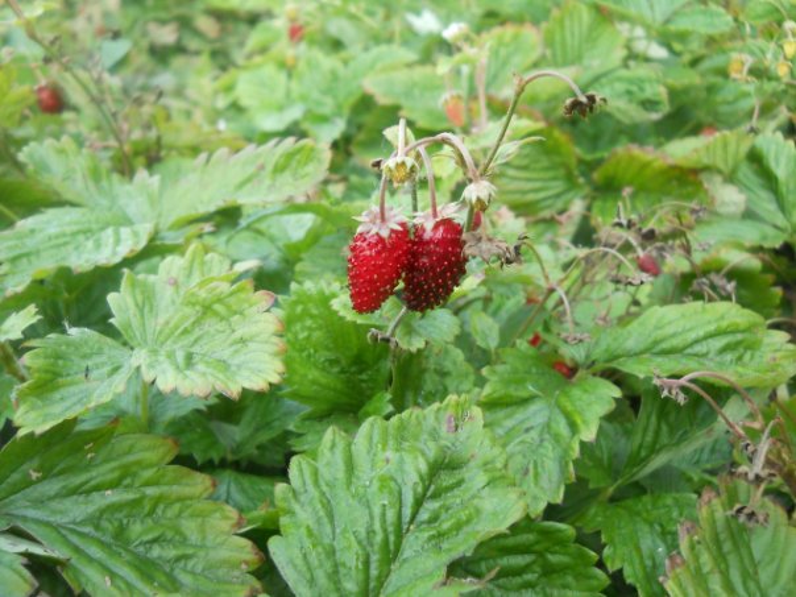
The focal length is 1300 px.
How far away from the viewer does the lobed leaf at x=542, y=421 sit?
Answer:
23.9 cm
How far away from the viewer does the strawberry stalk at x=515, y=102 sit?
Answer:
22.3 cm
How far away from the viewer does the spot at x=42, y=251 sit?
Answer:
26.8 cm
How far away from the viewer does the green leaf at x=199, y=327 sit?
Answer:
23.4 cm
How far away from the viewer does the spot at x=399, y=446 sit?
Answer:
22.1 cm
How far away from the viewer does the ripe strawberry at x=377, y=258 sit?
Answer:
21.8 cm
